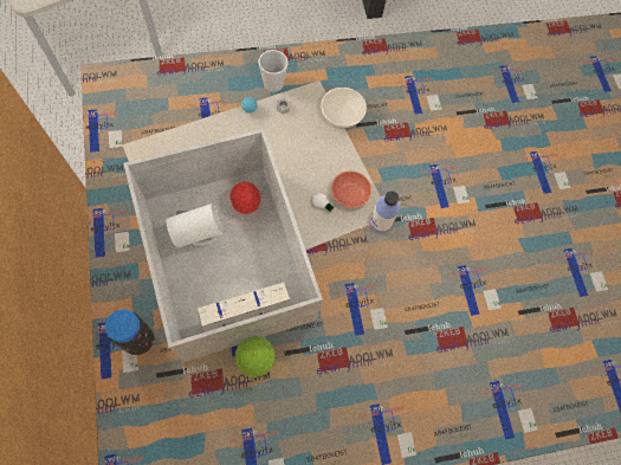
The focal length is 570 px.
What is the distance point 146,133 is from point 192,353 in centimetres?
57.6

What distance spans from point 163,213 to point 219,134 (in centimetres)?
24.7

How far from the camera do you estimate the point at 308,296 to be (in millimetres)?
1235

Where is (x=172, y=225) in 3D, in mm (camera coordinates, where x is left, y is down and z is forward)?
(295, -15, 1217)

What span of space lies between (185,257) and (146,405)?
1.072 feet

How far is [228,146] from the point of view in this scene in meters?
1.238

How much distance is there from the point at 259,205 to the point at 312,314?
29.1 centimetres

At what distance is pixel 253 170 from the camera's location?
4.513 ft

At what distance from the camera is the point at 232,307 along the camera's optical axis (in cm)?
116.1

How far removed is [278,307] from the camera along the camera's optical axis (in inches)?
46.90

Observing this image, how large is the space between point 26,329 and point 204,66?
0.784m

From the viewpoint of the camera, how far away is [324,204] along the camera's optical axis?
1331mm

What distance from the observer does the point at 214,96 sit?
146.0 cm

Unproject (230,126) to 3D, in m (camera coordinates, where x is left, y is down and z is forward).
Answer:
(0.201, -0.266, 1.427)

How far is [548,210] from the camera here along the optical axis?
4.560ft

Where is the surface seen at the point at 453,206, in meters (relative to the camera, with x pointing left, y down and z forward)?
(-0.351, -0.064, 1.380)

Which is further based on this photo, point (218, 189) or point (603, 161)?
point (603, 161)

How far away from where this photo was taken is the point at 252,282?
1.276m

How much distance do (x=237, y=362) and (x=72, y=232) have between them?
961 mm
